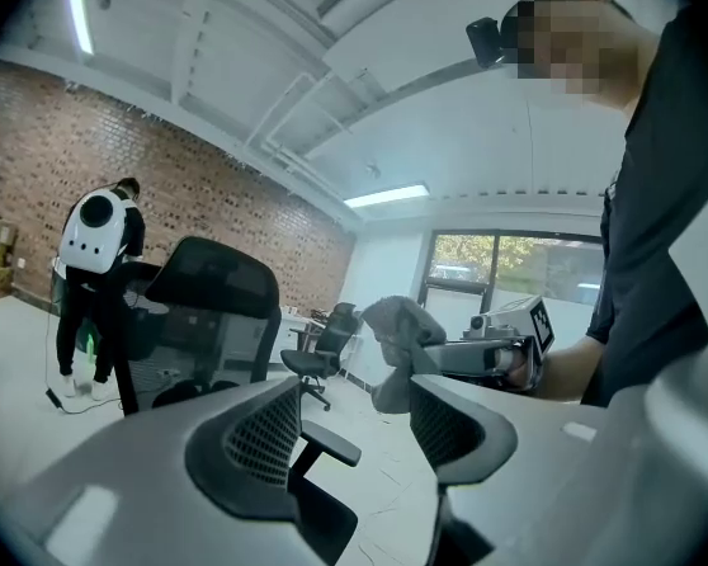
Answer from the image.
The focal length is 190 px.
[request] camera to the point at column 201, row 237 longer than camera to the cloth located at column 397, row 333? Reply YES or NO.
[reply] YES
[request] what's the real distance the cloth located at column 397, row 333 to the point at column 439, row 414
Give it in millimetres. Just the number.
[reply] 89
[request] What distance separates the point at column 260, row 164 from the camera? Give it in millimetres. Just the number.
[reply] 2201
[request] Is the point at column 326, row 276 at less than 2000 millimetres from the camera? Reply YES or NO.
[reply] NO
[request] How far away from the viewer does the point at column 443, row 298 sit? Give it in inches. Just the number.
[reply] 103.0
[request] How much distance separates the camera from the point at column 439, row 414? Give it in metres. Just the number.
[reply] 0.079
